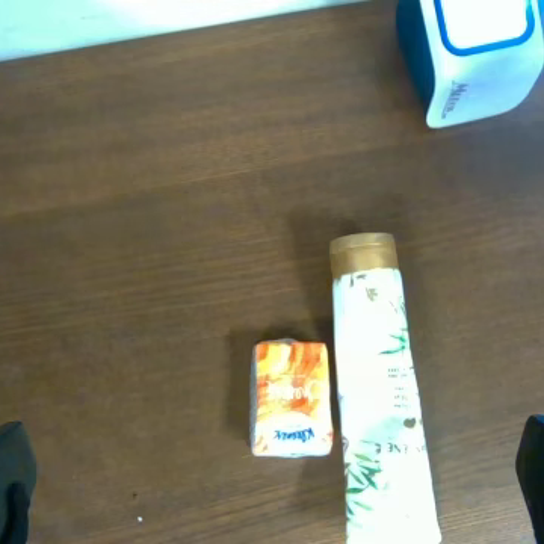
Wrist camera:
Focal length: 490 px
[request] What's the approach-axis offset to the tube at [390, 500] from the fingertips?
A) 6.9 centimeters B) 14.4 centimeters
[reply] B
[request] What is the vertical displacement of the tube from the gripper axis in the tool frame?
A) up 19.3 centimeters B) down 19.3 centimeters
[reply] B
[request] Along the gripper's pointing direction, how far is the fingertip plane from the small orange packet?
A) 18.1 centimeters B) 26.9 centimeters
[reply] A
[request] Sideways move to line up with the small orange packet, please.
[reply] right 1.0 centimeters
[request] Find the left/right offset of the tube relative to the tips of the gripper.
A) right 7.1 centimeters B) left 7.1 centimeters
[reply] A
